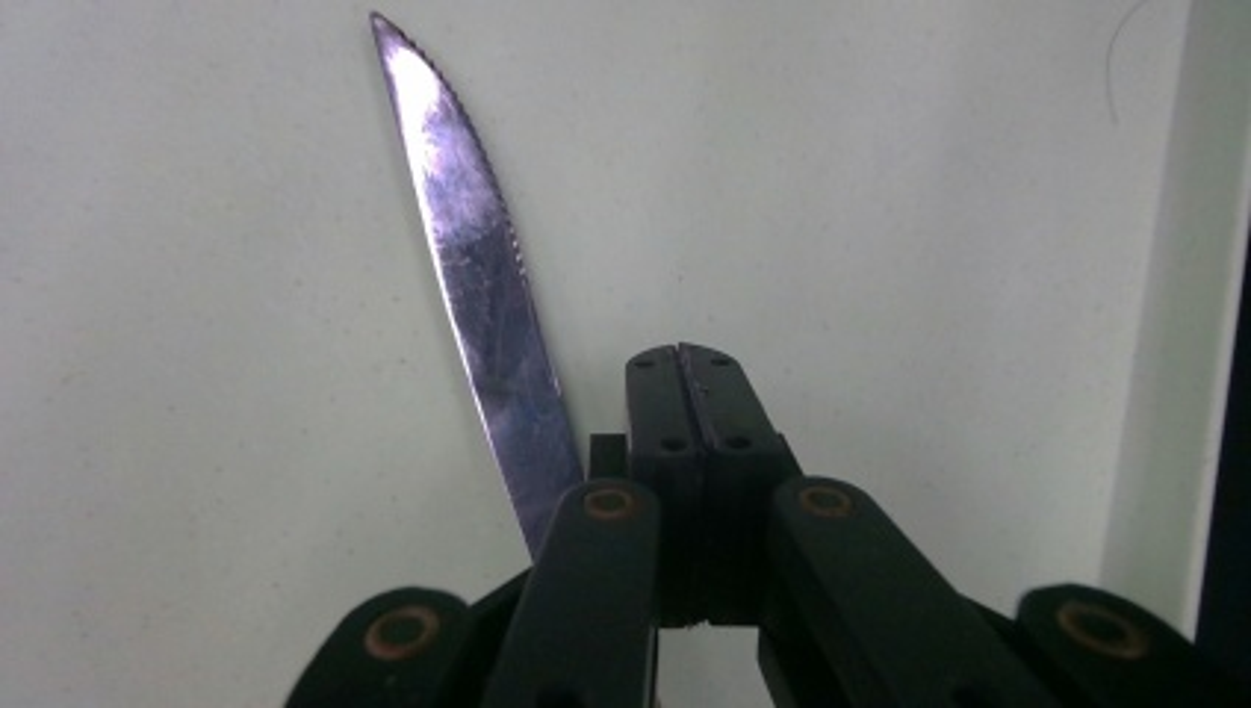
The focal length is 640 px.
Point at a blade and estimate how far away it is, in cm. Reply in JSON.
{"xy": [470, 237], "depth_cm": 12.7}
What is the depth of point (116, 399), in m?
0.116
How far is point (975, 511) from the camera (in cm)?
13.3
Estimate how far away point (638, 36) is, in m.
0.140
